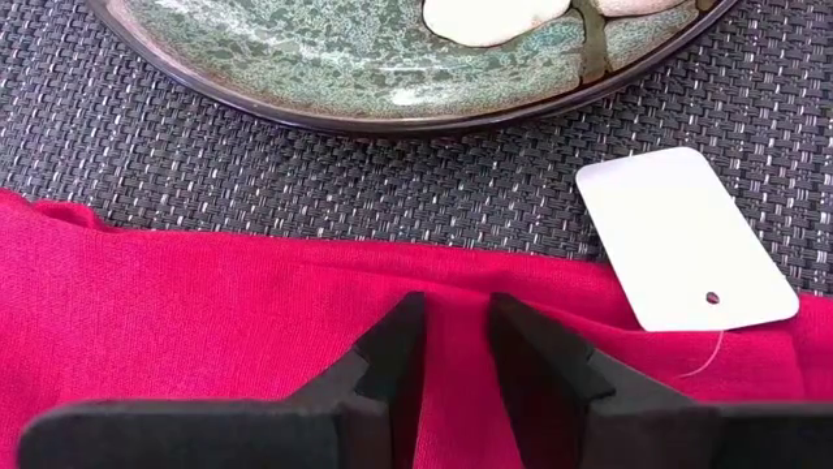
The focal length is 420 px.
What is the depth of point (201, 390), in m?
0.104
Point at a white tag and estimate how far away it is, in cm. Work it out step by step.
Location: (683, 237)
Edge pixels: (643, 154), (727, 330)
Span in the image = √((727 - 643)² + (330 - 154)²) = 195 px
Real span ≈ 4.8 cm
Depth = focal length · real span / span in the image = 420 · 4.8 / 195 = 10.3 cm
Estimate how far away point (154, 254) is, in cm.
10.9
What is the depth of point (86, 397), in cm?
10.4
